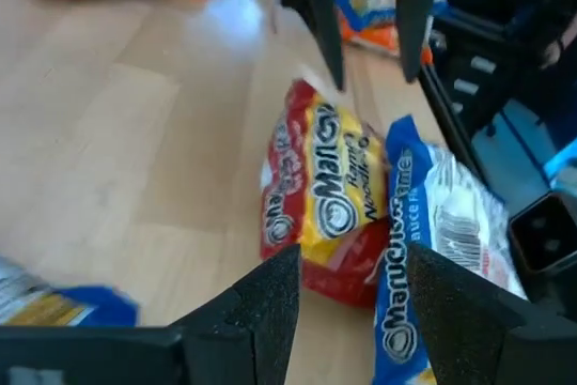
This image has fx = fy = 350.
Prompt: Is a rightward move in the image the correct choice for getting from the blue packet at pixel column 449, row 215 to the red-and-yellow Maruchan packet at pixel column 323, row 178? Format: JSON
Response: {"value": "no"}

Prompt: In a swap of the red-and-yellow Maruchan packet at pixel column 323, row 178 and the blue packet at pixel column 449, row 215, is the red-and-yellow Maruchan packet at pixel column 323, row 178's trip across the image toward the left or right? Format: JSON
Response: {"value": "right"}

